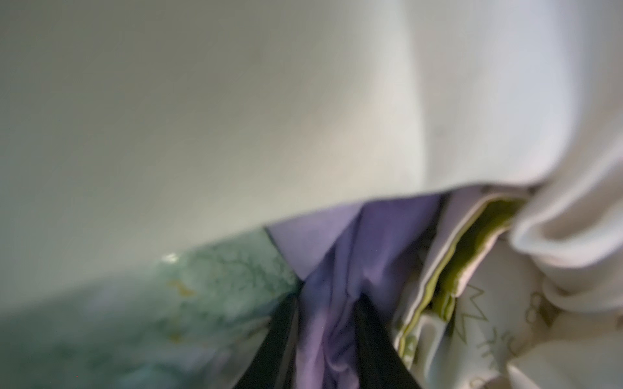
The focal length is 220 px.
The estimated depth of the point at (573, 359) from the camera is seven centimetres.
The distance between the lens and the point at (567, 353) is seven centimetres.
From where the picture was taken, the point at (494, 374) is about eight centimetres away.
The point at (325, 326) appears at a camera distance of nine centimetres.
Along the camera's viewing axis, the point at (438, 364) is nine centimetres out.
